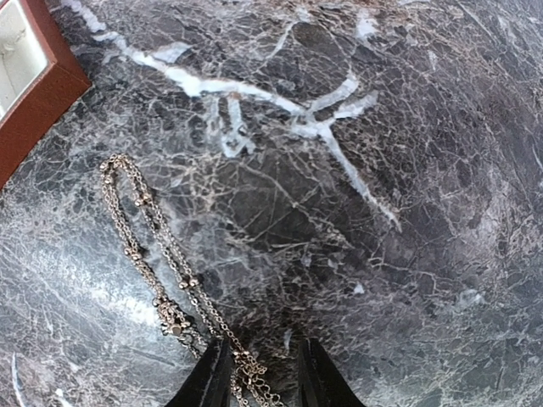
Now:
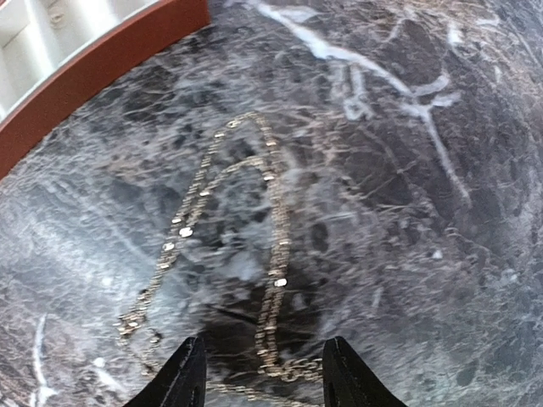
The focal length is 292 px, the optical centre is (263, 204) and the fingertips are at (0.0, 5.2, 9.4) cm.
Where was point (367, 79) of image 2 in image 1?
[248, 106]
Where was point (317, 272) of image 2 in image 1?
[215, 317]
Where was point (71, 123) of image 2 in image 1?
[4, 195]
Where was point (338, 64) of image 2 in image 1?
[213, 98]
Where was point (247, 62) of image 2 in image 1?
[124, 118]
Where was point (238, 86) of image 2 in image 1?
[118, 144]
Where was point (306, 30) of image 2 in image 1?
[179, 69]
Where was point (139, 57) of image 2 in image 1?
[38, 132]
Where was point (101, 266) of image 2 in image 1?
[43, 314]
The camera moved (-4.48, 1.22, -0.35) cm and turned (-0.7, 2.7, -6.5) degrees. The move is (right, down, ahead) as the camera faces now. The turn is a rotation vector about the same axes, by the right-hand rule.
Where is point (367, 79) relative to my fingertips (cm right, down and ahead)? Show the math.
Match in image 1: (248, 106)
Lens distortion: too large to triangulate
Depth by eye ≈ 9.7 cm
Right of the camera ≈ 3.9 cm
Down from the camera ≈ -4.7 cm
From the fingertips = (right, down, depth) − fingertips = (3.9, -4.7, 9.7) − (0.0, 5.2, 9.4) = (3.9, -9.9, 0.3) cm
Between the fingers? no
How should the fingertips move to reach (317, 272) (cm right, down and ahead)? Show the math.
Match in image 1: (215, 317)
Lens distortion: small
With the camera's turn undone = (215, 317) rotated by (0.7, -2.7, 6.5) degrees = (189, 307)
Disparity in x = 189 − 317 = -128 px
Pixels from centre = 189 − 263 = -74 px
Depth = (focal length × move right − pixels from centre × move ahead) / disparity = (292 × (-4.48) − (-74) × (-0.35)) / (-128) = (-1308.16 − 25.9) / (-128) = -1334.06 / (-128) = 10.4 cm
Right of the camera = (x − centre x) × depth / focal length = (317 − 263) × 10.4 / 292 = 1.9 cm
Down from the camera = (y − centre y) × depth / focal length = (272 − 204) × 10.4 / 292 = 2.4 cm
From the fingertips = (right, down, depth) − fingertips = (1.9, 2.4, 10.4) − (0.0, 5.2, 9.4) = (1.9, -2.8, 1.0) cm
Between the fingers? no
